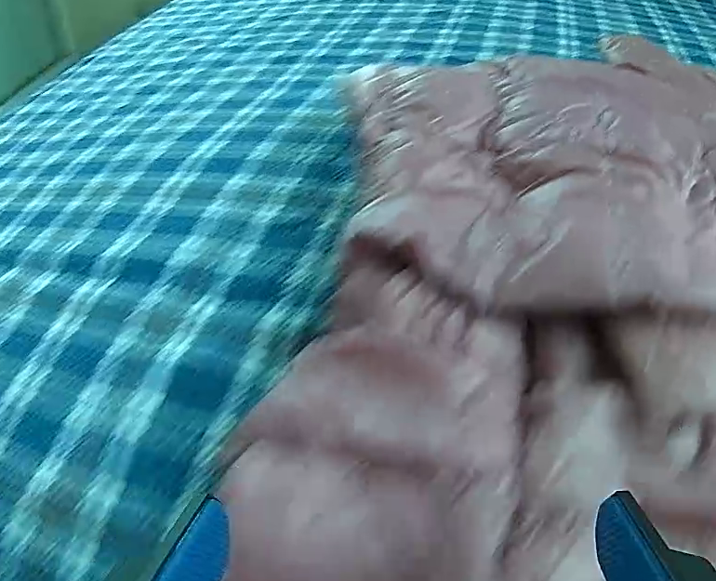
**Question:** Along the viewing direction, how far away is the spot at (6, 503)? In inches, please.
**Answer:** 6.8 inches

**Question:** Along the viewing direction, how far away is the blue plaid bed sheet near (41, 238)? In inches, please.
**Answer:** 11.3 inches

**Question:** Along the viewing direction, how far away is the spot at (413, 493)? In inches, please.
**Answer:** 5.5 inches

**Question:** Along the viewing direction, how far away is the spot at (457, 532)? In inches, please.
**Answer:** 5.1 inches

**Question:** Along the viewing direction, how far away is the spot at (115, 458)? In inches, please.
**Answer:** 7.2 inches

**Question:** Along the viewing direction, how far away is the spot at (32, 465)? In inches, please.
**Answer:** 7.2 inches

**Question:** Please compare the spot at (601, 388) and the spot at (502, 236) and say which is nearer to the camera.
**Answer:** the spot at (601, 388)

